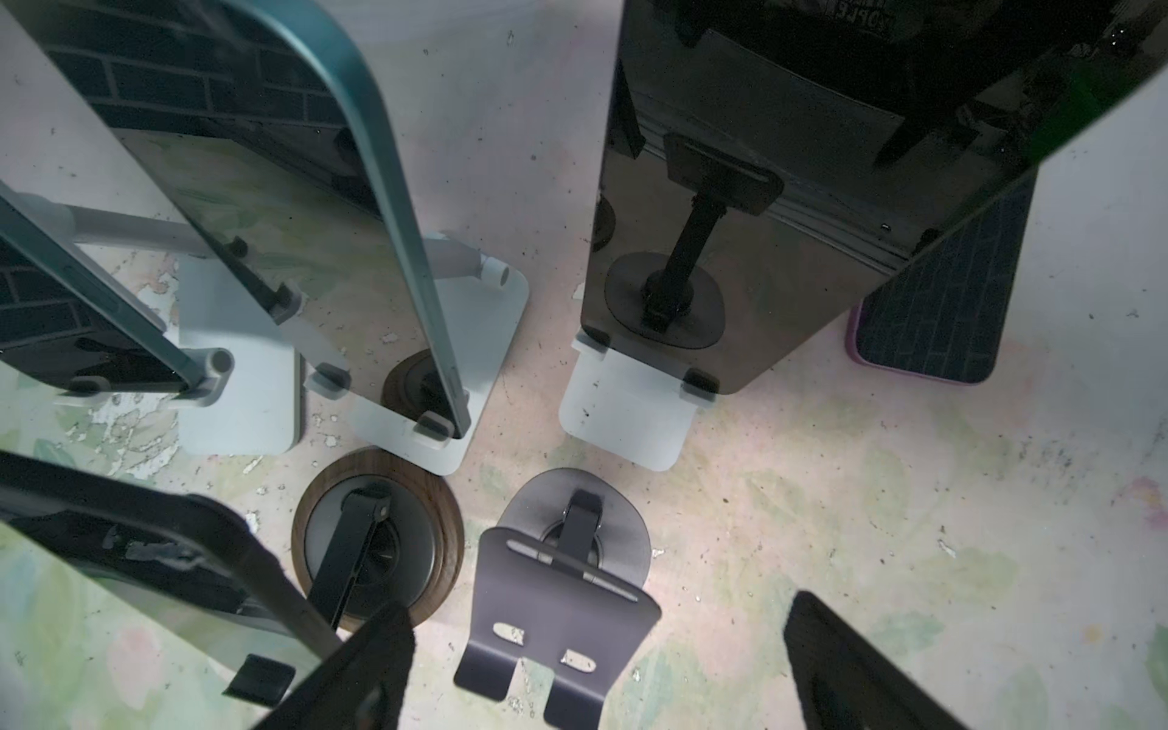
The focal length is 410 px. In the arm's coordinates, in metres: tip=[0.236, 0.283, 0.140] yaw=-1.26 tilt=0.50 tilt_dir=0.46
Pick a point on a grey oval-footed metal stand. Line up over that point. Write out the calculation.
Grey oval-footed metal stand: at (578, 617)
Spot straight below the gripper: (597, 567)
Gap right in the image: about -0.007 m
Gap up in the image: about -0.018 m
Image right, in the arm's axes = (cos(yaw), sin(yaw)) = (cos(-1.26), sin(-1.26)) = (0.306, -0.952)
Image up, in the arm's axes = (-sin(yaw), cos(yaw)) = (0.952, 0.306)
Move = gap right * image right + gap up * image up = -0.007 * (0.306, -0.952) + (-0.018) * (0.952, 0.306) = (-0.019, 0.001) m
Target = tip + move = (0.236, 0.283) + (-0.019, 0.001) = (0.217, 0.284) m
Distance to move = sqrt((-0.019)^2 + 0.001^2) = 0.019 m
Already lined up (within 0.02 m)? 0.019 < 0.02, so yes
